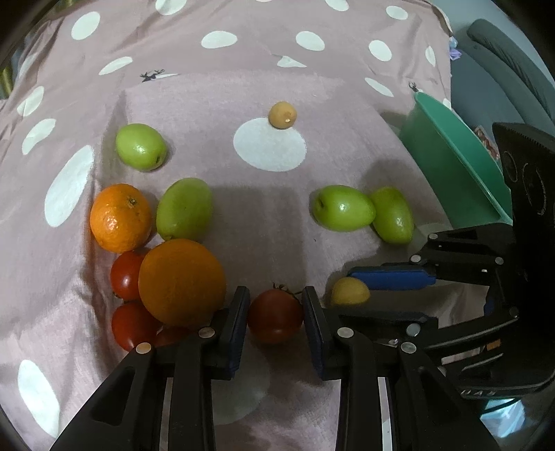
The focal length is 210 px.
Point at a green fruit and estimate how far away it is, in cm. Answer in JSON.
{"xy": [184, 213], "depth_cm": 10.9}
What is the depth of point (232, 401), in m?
0.076
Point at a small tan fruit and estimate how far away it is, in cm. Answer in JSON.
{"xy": [282, 116], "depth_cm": 18.2}
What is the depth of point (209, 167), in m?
0.161
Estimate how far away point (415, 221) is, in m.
0.163
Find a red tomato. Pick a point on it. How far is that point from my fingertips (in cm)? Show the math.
Where the fingertips would meet: at (275, 292), depth: about 13.1 cm
Red tomato: at (276, 315), depth: about 10.2 cm
Forward = object depth - fingertip depth = 10.2 - 13.1 = -2.9 cm
Right of the fingertips: about 0.1 cm
Down from the fingertips: about 0.5 cm
Total distance = sqrt(forward^2 + right^2 + down^2) = sqrt((-2.9)^2 + 0.1^2 + 0.5^2) = 2.9 cm
